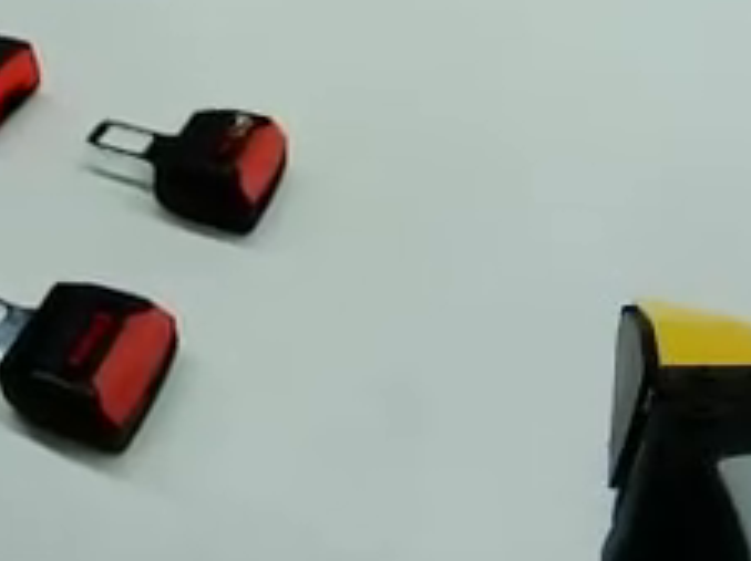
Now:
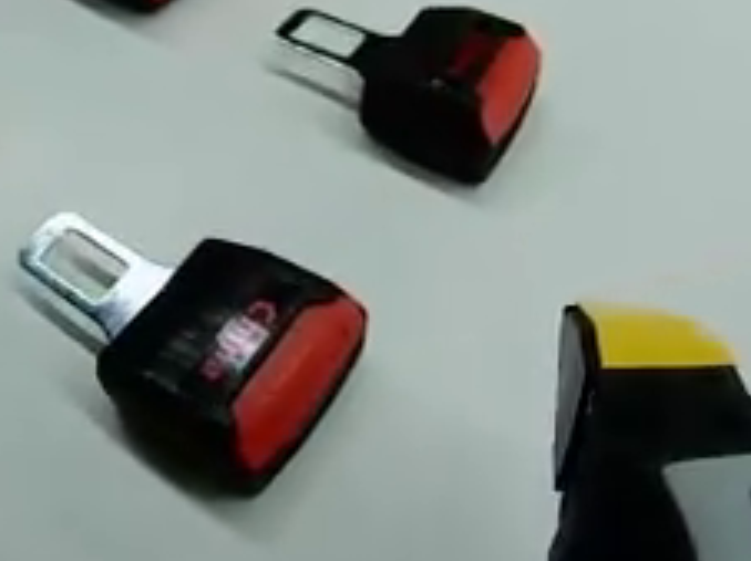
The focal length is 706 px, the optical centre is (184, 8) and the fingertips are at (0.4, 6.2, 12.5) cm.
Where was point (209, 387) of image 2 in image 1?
[76, 371]
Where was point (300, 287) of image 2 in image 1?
[127, 303]
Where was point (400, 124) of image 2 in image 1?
[184, 197]
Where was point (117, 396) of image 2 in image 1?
[11, 395]
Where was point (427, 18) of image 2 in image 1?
[197, 119]
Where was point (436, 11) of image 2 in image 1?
[204, 113]
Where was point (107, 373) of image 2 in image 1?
[3, 379]
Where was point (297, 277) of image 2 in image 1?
[124, 298]
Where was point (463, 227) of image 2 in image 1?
[239, 264]
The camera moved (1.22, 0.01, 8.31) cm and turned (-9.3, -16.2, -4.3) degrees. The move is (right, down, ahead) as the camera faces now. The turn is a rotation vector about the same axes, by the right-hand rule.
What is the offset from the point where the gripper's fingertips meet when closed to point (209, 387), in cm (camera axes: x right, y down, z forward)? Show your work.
Same point in image 1: (76, 371)
Lens distortion: significant, but it mostly cancels in the depth
With the camera's turn undone = (76, 371) rotated by (9.3, 16.2, 4.3) degrees = (257, 233)
Shift in y = 233 − 387 = -154 px
Pixels from centre = 233 − 8 = 225 px
Depth = (focal length × move down − pixels from centre × move ahead) ÷ shift = (706 × 0.01 − 225 × 8.31) ÷ (-154) = (7.06 − 1869.75) ÷ (-154) = -1862.69 ÷ (-154) = 12.1 cm
Right of the camera ≈ 0.5 cm
Down from the camera ≈ 7.3 cm
From the fingertips = (right, down, depth) − fingertips = (0.5, 7.3, 12.1) − (0.4, 6.2, 12.5) = (0.1, 1.1, -0.4) cm
Between the fingers? maybe
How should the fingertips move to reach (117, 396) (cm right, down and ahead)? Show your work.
Same point in image 1: (11, 395)
Lens distortion: too large to triangulate
Estimated depth ≈ 14.5 cm
Right of the camera ≈ -1.5 cm
Down from the camera ≈ 9.0 cm
From the fingertips = (right, down, depth) − fingertips = (-1.5, 9.0, 14.5) − (0.4, 6.2, 12.5) = (-1.9, 2.8, 2.0) cm
Between the fingers? no
